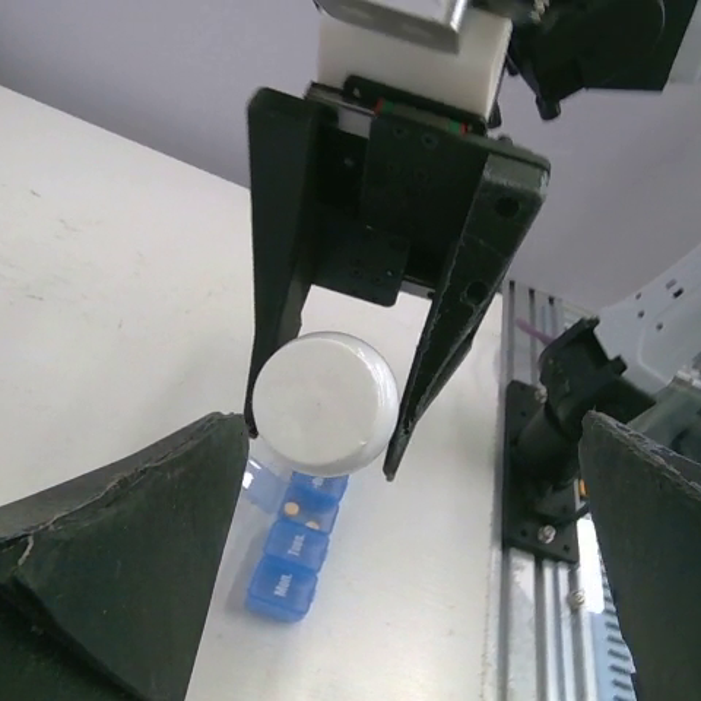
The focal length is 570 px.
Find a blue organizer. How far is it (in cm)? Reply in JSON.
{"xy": [281, 592], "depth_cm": 34.6}
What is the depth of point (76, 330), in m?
0.46
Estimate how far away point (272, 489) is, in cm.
39.1
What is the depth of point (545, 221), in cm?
72.4
